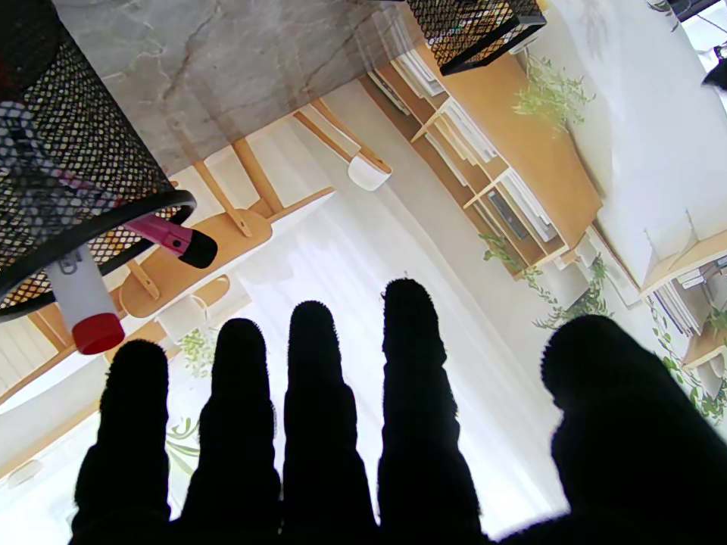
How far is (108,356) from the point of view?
1.296ft

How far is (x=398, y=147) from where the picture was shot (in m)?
0.545

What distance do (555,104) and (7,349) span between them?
0.783m

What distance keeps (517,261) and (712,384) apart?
1.528 ft

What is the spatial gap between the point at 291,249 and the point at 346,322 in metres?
0.103

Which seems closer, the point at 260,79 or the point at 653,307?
the point at 260,79

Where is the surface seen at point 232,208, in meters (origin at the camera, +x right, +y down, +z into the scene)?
(-0.149, -0.072, 0.459)

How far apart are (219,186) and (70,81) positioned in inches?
12.46

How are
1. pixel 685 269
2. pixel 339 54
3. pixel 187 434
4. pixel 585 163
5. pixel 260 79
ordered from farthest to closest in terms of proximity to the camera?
pixel 685 269, pixel 585 163, pixel 339 54, pixel 187 434, pixel 260 79

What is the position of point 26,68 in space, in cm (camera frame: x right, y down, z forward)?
(-12.4, -7.5, 14.3)

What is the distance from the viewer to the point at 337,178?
50.9cm

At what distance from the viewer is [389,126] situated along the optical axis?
1.803 ft

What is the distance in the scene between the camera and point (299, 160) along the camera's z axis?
50.0cm

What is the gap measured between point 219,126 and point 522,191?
40.6 cm

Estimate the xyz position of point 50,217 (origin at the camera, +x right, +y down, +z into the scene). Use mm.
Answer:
(-102, -18, 126)

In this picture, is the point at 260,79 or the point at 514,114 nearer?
the point at 260,79

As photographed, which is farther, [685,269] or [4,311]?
[685,269]

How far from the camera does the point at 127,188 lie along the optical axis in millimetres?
146

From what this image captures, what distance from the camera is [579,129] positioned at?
2.238ft

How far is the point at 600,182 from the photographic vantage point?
0.684 metres

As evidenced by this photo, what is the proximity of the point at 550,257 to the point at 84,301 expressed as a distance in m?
0.566

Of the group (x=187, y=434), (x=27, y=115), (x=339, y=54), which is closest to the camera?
(x=27, y=115)

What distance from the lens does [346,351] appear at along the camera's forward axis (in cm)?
45.2
